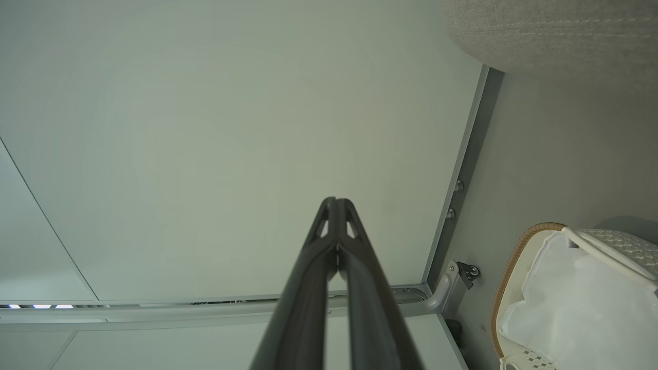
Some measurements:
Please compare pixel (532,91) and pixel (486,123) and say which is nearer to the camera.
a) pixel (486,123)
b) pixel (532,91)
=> b
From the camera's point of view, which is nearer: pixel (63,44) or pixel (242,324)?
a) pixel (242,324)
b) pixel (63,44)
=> b
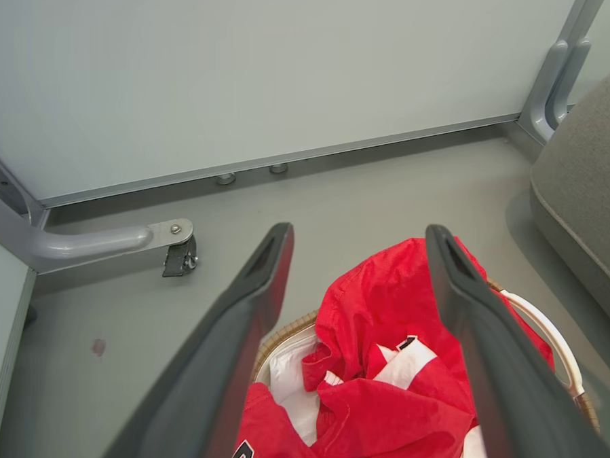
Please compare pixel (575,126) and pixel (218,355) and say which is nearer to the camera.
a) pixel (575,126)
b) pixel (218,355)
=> b
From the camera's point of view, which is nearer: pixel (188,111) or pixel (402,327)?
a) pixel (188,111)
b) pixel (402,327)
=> b
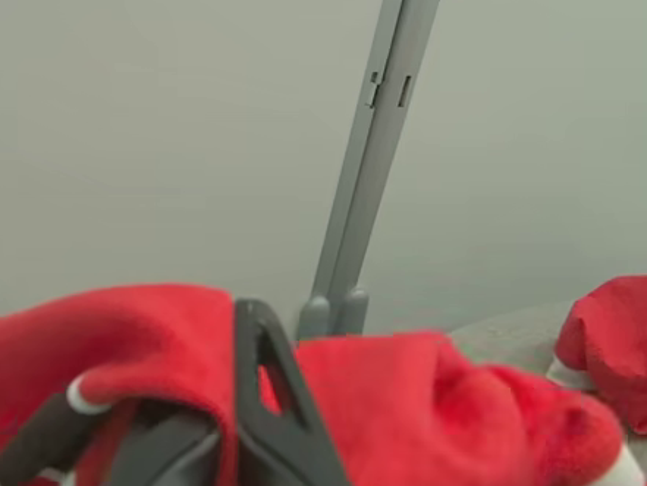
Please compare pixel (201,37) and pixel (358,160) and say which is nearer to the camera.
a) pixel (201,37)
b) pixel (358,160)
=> a
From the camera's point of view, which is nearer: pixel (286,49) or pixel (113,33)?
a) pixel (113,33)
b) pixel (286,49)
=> a
